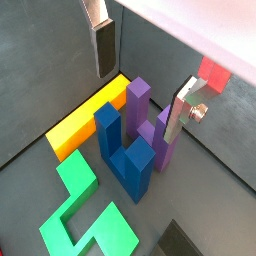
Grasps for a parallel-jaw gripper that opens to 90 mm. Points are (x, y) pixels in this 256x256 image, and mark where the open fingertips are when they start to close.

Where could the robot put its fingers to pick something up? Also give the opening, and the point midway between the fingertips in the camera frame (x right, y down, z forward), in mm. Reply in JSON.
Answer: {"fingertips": [[89, 151], [134, 125]], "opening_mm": 81, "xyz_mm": [-19, 10, 256]}

